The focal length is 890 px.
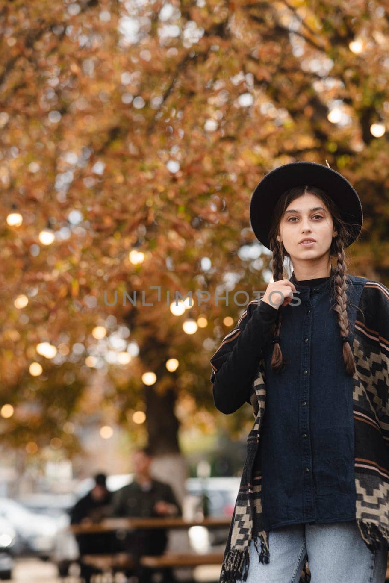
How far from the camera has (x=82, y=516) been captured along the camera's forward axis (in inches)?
521

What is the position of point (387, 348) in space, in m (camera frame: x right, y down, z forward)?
(0.61, 0.18, 2.83)

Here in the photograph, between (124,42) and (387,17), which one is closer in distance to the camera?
(387,17)

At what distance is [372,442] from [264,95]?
5.94 m

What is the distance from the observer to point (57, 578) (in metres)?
19.0

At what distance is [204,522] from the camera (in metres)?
10.6

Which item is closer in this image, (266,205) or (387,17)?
(266,205)

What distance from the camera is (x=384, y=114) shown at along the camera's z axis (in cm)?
833

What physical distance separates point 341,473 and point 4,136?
6877mm

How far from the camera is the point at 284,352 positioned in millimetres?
2927

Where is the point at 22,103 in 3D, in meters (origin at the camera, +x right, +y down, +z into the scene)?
(-1.53, -1.67, 7.95)

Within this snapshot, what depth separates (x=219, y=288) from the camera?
8389mm

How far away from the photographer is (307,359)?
288 cm

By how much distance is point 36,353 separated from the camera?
444 inches

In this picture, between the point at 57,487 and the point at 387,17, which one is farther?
the point at 57,487

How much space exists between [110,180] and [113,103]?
171 centimetres

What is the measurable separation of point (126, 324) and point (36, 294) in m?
4.14

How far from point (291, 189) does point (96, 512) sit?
10986mm

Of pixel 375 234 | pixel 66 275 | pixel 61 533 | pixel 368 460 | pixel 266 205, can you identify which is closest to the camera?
pixel 368 460

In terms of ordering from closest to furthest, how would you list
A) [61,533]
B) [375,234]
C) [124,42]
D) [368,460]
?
1. [368,460]
2. [375,234]
3. [124,42]
4. [61,533]

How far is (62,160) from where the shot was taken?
906 cm

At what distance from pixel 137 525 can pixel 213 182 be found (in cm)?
509

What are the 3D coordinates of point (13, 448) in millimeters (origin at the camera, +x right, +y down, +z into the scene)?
(-3440, 2992, 17056)
